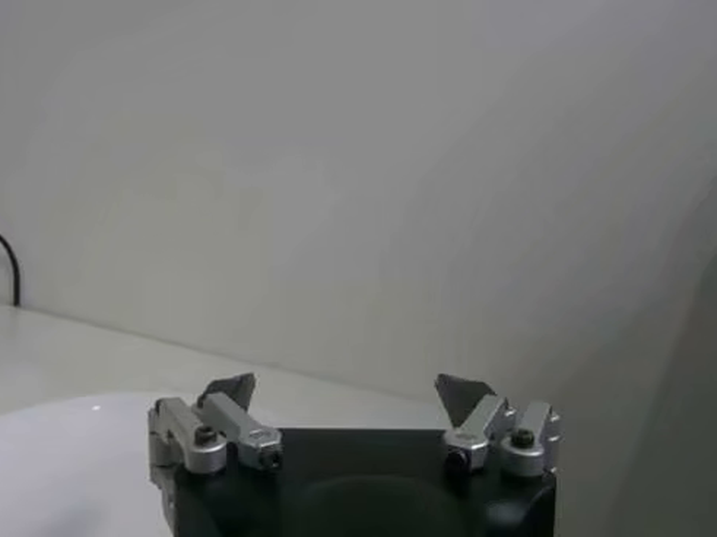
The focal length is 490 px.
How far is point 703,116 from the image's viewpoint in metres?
0.584

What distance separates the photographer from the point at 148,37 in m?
0.586

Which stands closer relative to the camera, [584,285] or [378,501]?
[378,501]

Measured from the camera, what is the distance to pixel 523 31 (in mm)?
571

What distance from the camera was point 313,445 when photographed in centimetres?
16.0

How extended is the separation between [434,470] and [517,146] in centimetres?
51.4

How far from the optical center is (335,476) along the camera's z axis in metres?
0.143

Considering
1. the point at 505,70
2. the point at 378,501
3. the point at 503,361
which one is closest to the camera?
the point at 378,501

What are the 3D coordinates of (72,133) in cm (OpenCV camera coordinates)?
(-37.4, -17.6, 60.6)

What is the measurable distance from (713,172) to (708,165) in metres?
0.010

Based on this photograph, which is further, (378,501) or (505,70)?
(505,70)

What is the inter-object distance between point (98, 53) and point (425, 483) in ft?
2.170

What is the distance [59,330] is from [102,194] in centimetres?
18.2

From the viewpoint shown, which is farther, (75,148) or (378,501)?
(75,148)

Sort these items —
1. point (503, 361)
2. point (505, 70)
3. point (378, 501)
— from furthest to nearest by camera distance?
point (503, 361) → point (505, 70) → point (378, 501)

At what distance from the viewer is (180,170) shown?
60.4 cm

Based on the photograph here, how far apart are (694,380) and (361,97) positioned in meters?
0.545

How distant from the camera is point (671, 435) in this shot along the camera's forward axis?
64.4cm

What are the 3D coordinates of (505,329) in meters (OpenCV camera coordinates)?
(0.185, 0.077, 0.624)

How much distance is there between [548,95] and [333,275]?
33.1 centimetres

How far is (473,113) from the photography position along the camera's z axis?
585 mm

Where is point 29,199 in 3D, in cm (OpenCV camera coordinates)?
(-44.1, -9.3, 61.7)

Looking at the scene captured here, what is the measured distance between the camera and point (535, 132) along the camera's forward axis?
588mm
